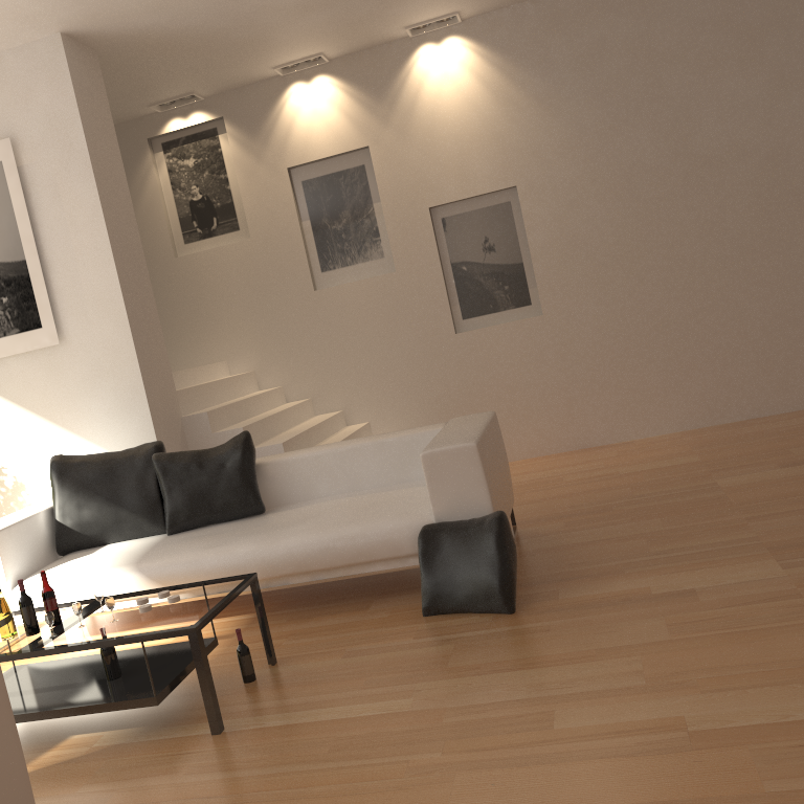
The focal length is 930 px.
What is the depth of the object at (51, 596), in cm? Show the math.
Edge pixels: (42, 570), (56, 627)
Real span ~ 25.5 cm
Span in the image = sqrt((56 - 42)**2 + (627 - 570)**2) = 59 px
Depth = focal length * real span / span in the image = 930 * 25.5 / 59 = 401.9 cm
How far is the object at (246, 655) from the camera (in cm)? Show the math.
Edge pixels: (237, 628), (250, 682)
Real span ~ 24.3 cm
Span in the image = sqrt((250 - 237)**2 + (682 - 628)**2) = 56 px
Depth = focal length * real span / span in the image = 930 * 24.3 / 56 = 403.6 cm
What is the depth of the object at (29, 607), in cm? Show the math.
Edge pixels: (19, 579), (33, 635)
Real span ~ 24.8 cm
Span in the image = sqrt((33 - 19)**2 + (635 - 579)**2) = 58 px
Depth = focal length * real span / span in the image = 930 * 24.8 / 58 = 397.7 cm
